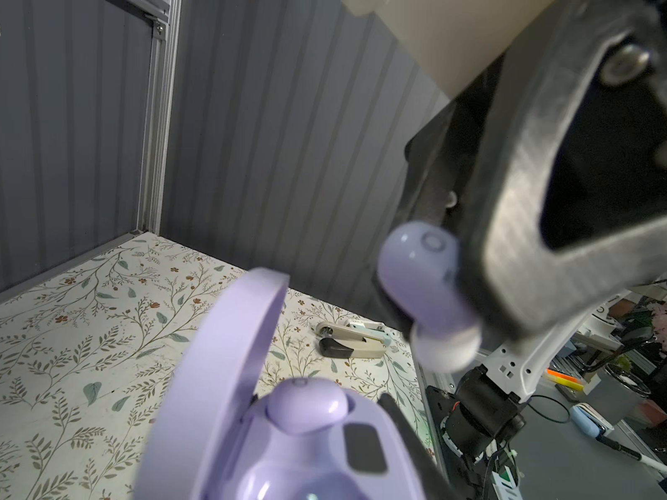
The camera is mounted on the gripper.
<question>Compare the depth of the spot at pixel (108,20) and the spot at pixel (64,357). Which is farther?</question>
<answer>the spot at pixel (108,20)</answer>
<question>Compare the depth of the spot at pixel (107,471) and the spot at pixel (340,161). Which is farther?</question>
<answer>the spot at pixel (340,161)</answer>
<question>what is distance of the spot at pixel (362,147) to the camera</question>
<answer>63 centimetres</answer>
